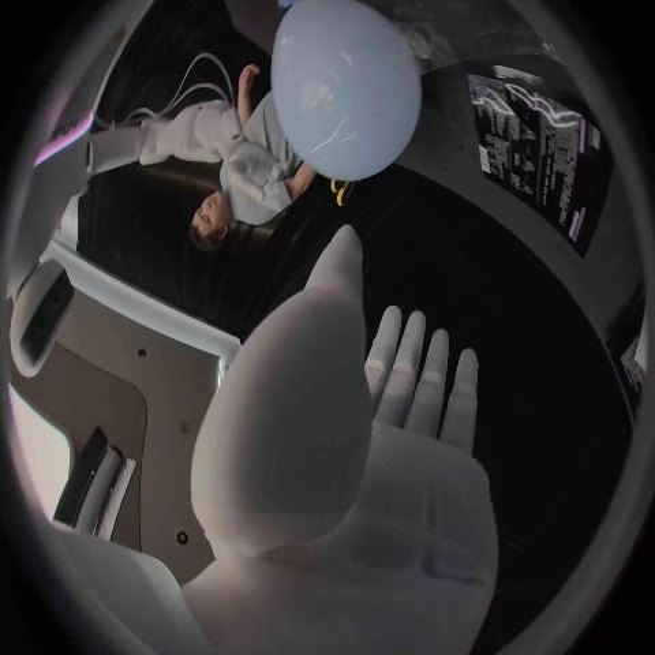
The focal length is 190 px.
Based on this photo, what's the distance between the spot at (173, 408) and the spot at (212, 343)? (in centimetres) 65.7
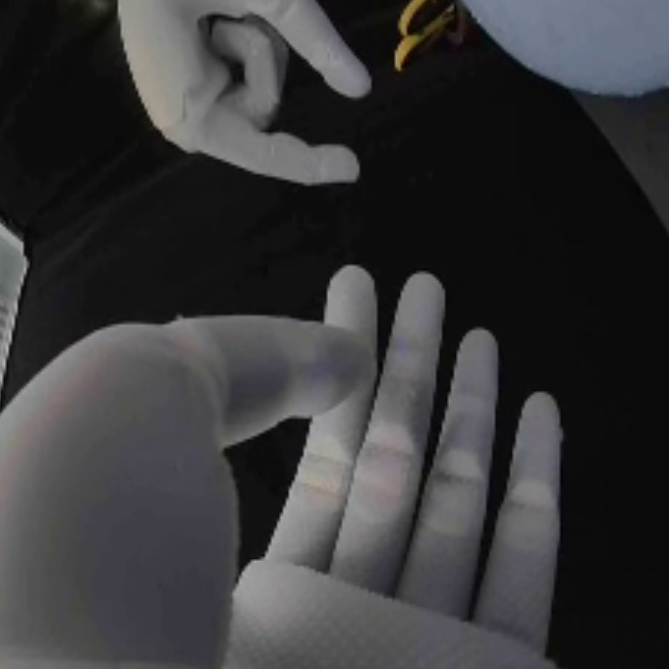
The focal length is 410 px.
Based on this photo, what's the distance between the spot at (134, 151) and the spot at (219, 240)? (in centimetres) 58.4
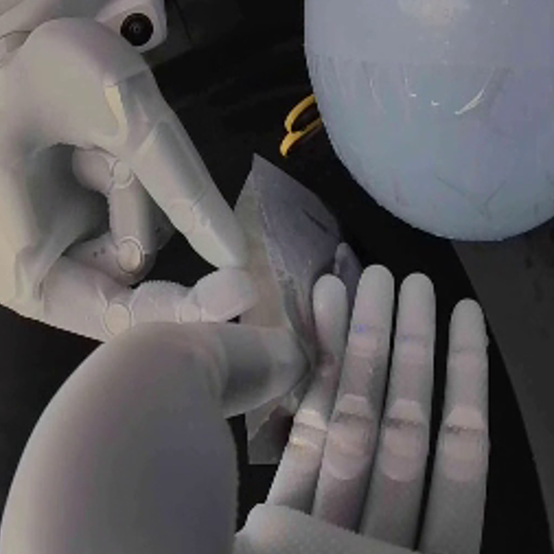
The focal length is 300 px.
Based on this photo, what's the distance between the spot at (353, 104) and the spot at (493, 333)? (in centimetres) 27.4
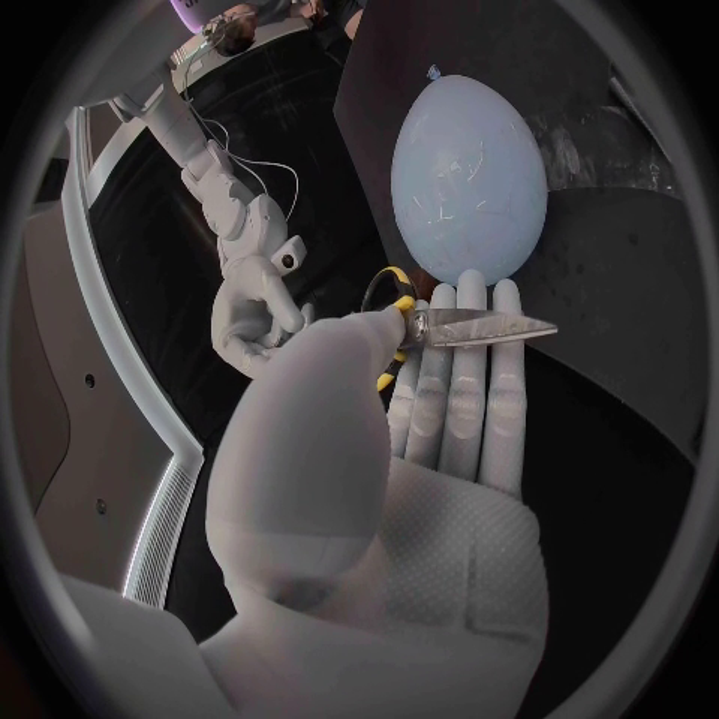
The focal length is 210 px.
Based on this photo, what's the distance between the spot at (192, 486) and the spot at (183, 417)? (in centimetres) 44.4
